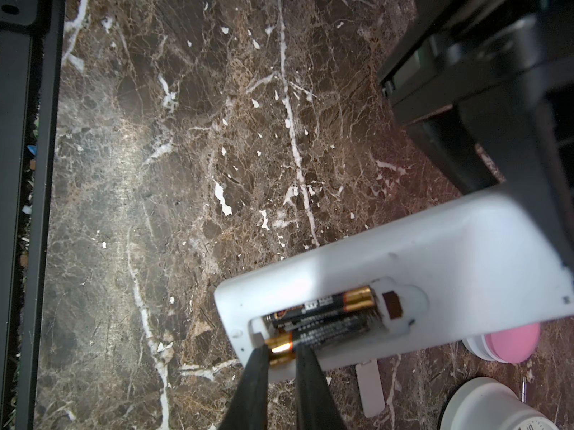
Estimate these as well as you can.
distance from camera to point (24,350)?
18.3 cm.
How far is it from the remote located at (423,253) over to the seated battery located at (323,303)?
3.9 cm.
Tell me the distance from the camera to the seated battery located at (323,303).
9.2 cm.
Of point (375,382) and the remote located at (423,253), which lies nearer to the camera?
The remote located at (423,253).
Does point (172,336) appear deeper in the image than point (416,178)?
No.
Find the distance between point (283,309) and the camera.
9.4 cm.
